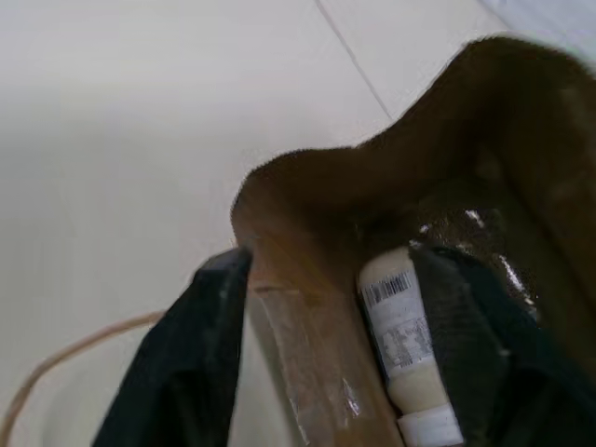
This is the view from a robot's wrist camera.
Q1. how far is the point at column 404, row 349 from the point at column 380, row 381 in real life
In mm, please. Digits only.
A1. 23

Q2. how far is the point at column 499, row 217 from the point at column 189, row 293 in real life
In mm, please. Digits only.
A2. 195

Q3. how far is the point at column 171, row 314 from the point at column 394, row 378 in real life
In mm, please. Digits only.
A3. 153

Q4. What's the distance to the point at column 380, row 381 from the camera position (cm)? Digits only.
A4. 19.3

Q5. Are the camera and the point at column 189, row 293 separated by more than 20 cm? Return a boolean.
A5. False

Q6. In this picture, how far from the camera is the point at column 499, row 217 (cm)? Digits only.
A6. 20.7

